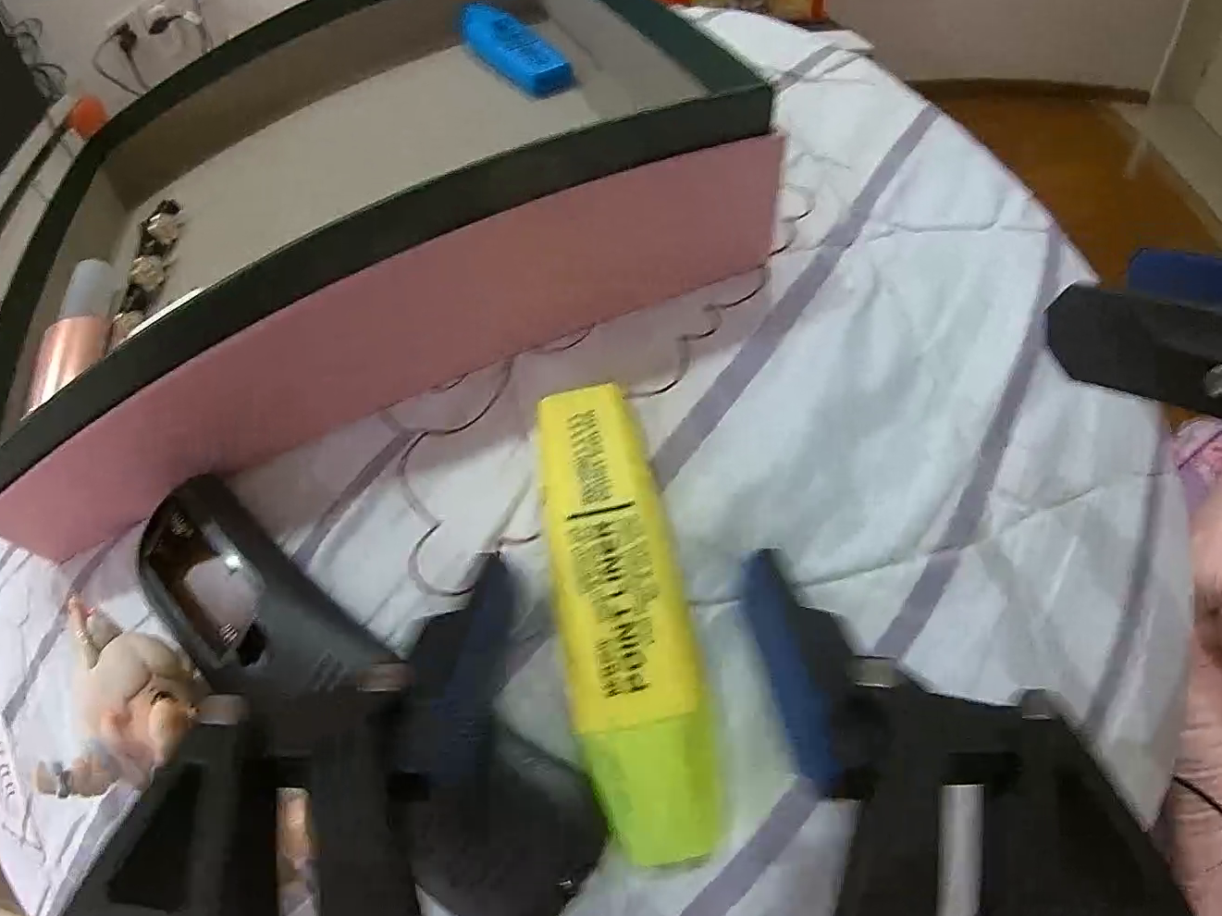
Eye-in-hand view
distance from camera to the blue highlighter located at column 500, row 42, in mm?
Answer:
It's roughly 214 millimetres from the lens.
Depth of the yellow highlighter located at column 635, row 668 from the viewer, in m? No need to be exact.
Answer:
Depth: 0.09 metres.
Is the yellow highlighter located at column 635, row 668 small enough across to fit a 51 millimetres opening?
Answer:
yes
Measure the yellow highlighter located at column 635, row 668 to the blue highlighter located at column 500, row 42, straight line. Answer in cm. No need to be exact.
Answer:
It's about 25 centimetres.
